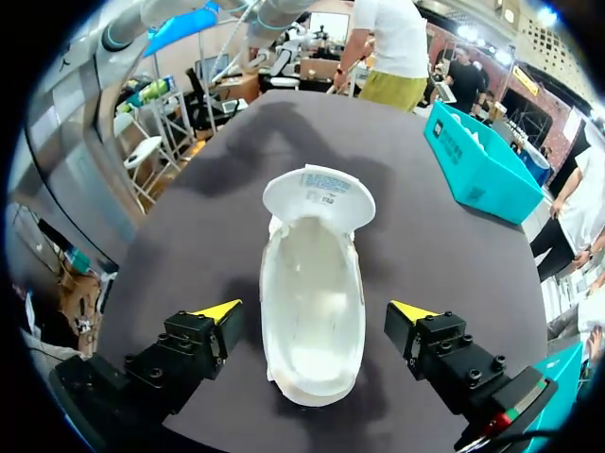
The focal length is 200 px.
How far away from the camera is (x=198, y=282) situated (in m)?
0.24

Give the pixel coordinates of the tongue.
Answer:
[319,197]

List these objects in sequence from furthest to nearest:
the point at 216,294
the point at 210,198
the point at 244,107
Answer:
the point at 244,107 → the point at 210,198 → the point at 216,294

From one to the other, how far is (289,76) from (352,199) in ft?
10.93

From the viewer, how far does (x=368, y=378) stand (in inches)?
7.33

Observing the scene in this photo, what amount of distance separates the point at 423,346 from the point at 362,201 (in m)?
0.10

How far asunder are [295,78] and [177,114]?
181.3 centimetres

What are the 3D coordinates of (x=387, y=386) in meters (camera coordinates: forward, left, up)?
(0.179, -0.088, -0.190)

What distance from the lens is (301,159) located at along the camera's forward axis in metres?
0.41

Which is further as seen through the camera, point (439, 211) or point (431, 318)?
point (439, 211)

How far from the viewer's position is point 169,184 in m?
0.34

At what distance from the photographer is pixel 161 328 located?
0.19m

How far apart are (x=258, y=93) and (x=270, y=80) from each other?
282 millimetres

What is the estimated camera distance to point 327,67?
1846 millimetres

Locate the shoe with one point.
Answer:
(312, 312)

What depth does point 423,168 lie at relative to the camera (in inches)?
17.19

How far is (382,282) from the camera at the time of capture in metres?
0.26

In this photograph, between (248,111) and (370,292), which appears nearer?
(370,292)

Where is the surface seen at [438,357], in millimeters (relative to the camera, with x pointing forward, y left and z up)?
(52, -45, -46)
